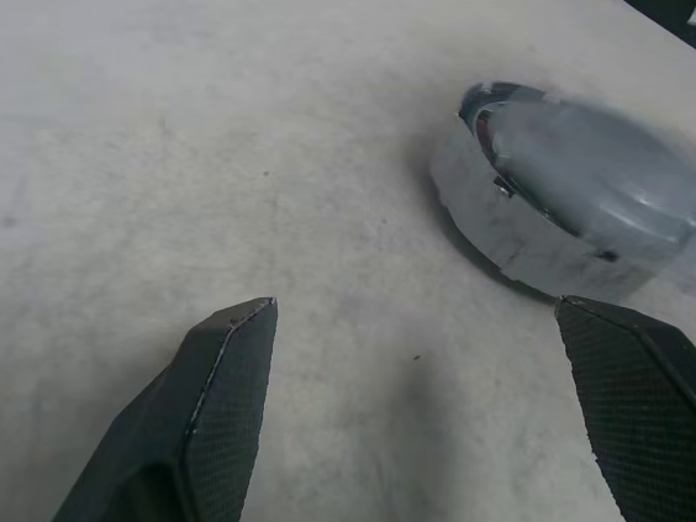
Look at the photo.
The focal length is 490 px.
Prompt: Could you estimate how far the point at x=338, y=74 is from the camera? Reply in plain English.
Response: The camera sees the point at x=338, y=74 at a depth of 175 millimetres.

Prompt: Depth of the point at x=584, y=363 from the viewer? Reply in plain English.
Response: The estimated depth of the point at x=584, y=363 from the camera is 89 millimetres.

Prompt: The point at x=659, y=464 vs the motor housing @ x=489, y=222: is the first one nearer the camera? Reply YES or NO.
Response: YES

